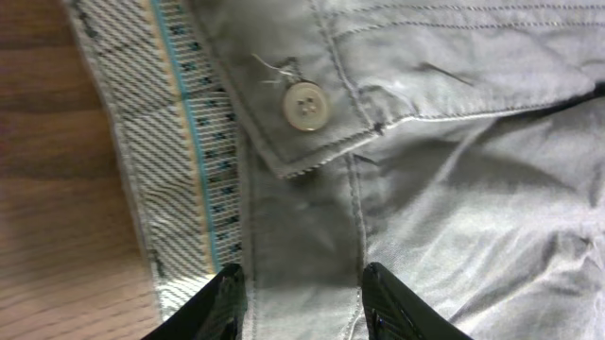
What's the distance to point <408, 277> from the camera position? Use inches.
I'd estimate 4.8 in.
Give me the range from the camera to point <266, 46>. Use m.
0.090 m from the camera.
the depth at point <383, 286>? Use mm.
I'd say 75 mm.
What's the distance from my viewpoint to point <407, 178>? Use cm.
Estimated at 11.7 cm.
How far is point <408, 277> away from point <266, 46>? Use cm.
Looks like 10.1 cm.
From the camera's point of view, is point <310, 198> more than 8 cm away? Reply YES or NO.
YES.
